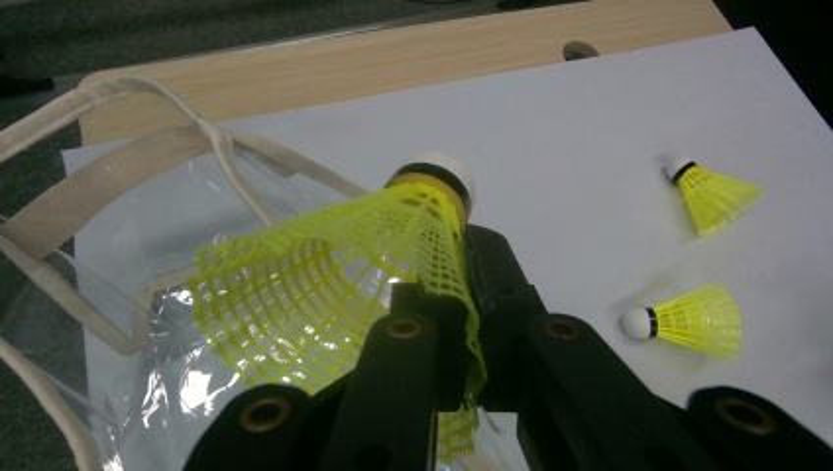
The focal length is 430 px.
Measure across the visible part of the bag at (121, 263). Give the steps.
Actual size ≈ 12.3 cm
Opposite edges: (38, 399), (208, 121)
Size in pixels = sqrt((208 - 38)^2 + (399 - 121)^2) = 326 px
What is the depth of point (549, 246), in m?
0.402
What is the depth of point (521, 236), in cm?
40.1
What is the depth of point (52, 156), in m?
1.041
